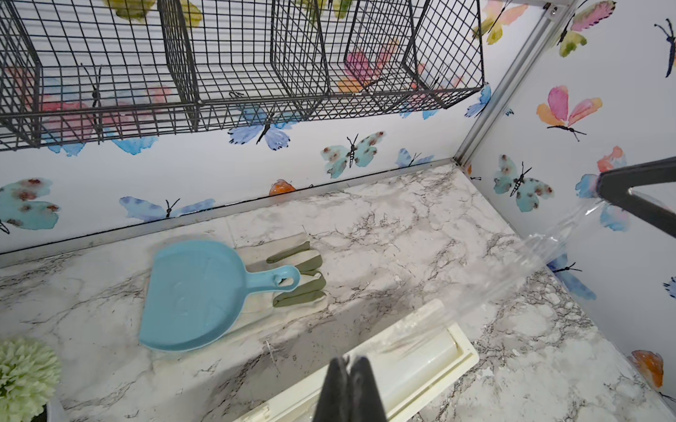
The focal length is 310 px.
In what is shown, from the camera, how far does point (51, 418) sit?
0.272m

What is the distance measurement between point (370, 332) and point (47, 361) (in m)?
0.378

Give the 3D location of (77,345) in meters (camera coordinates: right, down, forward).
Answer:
(-0.316, 0.152, 0.391)

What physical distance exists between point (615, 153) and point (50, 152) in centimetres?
91.3

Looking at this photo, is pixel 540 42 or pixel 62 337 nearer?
pixel 62 337

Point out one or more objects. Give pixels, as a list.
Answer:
- plastic wrap [511,275]

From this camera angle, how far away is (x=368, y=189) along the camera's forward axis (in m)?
0.689

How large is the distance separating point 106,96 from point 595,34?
821mm

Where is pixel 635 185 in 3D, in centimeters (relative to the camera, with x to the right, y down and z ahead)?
(18.6, -1.6, 19.2)

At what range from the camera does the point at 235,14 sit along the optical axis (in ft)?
1.159

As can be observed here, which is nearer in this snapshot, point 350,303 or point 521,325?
point 350,303

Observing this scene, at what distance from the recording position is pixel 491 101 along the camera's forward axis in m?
0.756

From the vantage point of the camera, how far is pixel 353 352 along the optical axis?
0.400m

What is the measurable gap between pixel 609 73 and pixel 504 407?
59.4 centimetres

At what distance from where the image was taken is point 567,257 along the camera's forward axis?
707 millimetres

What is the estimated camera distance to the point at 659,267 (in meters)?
0.573

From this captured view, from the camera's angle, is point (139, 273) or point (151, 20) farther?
point (139, 273)

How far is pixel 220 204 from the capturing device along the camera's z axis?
57.3 centimetres
